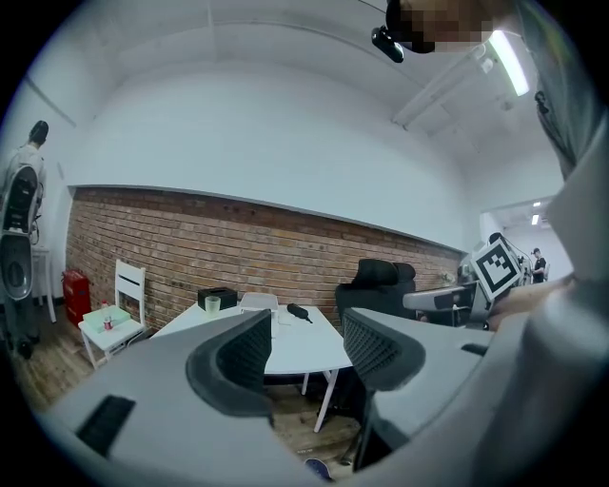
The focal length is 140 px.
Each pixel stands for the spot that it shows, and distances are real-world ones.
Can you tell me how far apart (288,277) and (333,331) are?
464 millimetres

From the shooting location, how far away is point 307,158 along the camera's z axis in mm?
919

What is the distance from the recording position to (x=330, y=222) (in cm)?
108.5

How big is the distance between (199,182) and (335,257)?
1.069 metres

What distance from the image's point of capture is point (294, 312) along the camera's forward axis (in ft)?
2.623

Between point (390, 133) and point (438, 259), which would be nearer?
point (390, 133)

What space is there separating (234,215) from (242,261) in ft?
1.036

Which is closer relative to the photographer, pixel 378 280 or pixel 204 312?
pixel 204 312

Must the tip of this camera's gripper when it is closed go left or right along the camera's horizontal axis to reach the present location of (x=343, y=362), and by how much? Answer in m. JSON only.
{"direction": "right", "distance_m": 0.129}

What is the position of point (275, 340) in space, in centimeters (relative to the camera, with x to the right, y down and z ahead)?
(-13.3, 41.9, 52.8)

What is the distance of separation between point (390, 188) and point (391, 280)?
0.773m

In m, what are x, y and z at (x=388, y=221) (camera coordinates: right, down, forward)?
(0.664, -0.164, 1.069)

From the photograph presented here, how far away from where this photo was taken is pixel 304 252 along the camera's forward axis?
3.345 ft

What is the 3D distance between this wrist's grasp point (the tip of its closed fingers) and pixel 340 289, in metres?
0.836

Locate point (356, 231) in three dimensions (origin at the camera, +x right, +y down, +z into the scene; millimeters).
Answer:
(406, -79, 1140)

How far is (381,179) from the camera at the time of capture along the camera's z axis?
42.59 inches

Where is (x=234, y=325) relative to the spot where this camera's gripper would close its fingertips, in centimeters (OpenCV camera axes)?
(-5.4, 0.1, -3.2)

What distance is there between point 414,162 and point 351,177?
0.972m

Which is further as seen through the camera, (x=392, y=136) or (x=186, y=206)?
(x=392, y=136)

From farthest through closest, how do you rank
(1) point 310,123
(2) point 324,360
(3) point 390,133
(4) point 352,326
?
(3) point 390,133 > (1) point 310,123 > (2) point 324,360 > (4) point 352,326

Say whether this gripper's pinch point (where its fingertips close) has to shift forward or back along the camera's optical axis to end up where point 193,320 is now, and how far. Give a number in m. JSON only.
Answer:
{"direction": "forward", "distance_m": 0.404}

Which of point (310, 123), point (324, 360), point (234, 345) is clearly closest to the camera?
point (234, 345)

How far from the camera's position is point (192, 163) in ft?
2.359

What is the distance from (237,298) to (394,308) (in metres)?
1.095

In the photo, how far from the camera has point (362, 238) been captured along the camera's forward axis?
1.151m

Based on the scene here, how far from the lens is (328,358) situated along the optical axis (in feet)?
1.485

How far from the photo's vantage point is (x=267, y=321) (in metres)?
0.103
